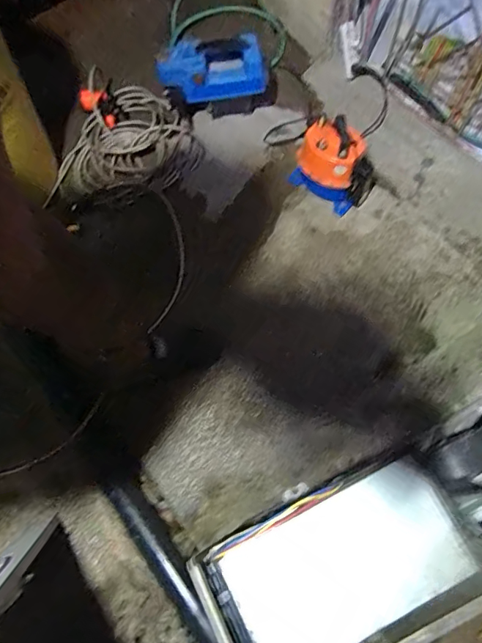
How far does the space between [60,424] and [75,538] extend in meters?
0.276

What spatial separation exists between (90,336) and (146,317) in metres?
0.150

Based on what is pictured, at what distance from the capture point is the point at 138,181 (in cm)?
143.7

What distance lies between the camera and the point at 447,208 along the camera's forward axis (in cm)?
138.6

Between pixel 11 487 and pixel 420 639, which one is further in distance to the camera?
pixel 11 487

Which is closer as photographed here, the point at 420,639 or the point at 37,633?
the point at 420,639

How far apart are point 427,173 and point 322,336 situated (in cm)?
62.3

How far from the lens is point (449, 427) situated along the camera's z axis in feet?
3.488

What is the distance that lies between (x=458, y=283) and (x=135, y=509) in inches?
41.77

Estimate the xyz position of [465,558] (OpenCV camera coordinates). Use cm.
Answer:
(28.3, 29.8, 54.3)

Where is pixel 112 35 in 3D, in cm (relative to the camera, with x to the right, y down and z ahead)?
(-45.7, -102.5, 176.1)

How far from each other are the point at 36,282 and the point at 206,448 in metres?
0.602

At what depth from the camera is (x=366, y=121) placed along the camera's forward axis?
5.001ft

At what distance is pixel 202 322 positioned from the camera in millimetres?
1294

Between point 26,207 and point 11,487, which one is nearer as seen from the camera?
point 11,487

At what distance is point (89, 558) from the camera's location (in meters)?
1.069

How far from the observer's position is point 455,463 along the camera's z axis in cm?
75.6

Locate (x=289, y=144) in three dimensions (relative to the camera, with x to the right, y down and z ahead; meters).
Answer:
(0.158, -0.555, 1.483)

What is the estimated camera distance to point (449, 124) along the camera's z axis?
1.386m

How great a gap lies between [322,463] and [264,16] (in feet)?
4.867

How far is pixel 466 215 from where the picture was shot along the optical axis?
1.367m

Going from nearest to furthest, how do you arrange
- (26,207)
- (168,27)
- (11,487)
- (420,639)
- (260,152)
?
(420,639) → (11,487) → (26,207) → (260,152) → (168,27)

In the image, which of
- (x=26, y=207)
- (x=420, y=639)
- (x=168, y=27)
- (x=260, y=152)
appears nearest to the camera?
(x=420, y=639)
